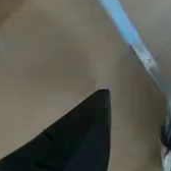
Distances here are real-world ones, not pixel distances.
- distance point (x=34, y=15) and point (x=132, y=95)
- 46 mm
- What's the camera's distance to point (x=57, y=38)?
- 122 mm
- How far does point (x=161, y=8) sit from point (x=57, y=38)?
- 40 mm
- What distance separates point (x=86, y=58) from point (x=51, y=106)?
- 21 mm
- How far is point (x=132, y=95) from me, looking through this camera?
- 122 mm
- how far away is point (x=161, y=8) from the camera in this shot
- 119 mm
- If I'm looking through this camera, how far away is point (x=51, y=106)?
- 124 mm
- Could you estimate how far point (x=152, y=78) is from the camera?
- 121 mm
